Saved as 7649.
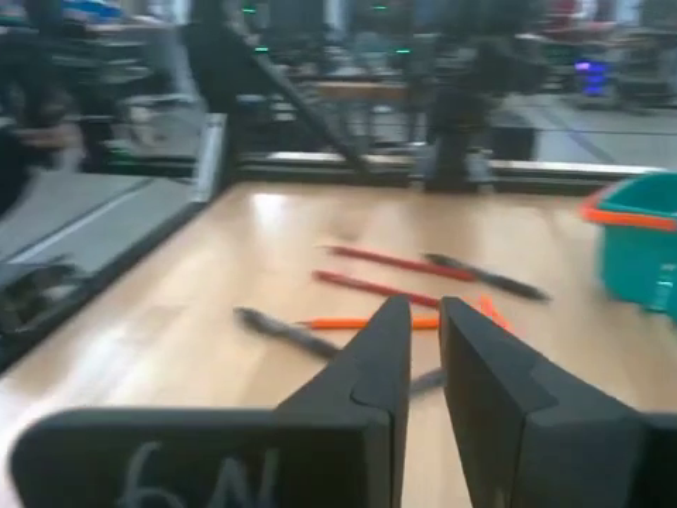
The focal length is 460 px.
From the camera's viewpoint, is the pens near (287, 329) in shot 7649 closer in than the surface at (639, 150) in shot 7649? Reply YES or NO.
YES
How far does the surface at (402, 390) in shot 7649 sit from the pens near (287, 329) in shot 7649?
around 32.6 cm
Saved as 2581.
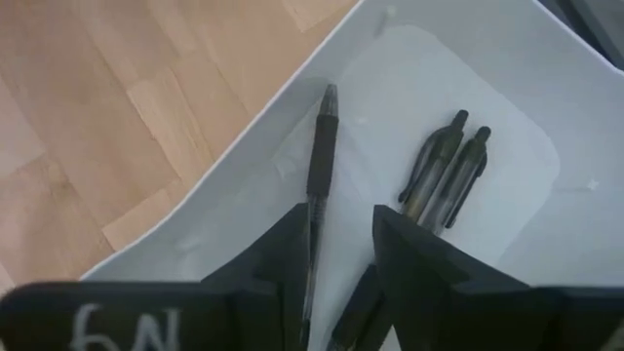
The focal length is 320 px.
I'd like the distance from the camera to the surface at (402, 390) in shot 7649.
around 7.5 cm
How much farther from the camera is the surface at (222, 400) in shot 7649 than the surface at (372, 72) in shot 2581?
16.6 cm
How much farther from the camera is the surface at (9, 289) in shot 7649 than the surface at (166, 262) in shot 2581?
22.4 cm
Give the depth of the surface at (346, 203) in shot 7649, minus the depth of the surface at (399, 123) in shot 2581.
51.5 cm
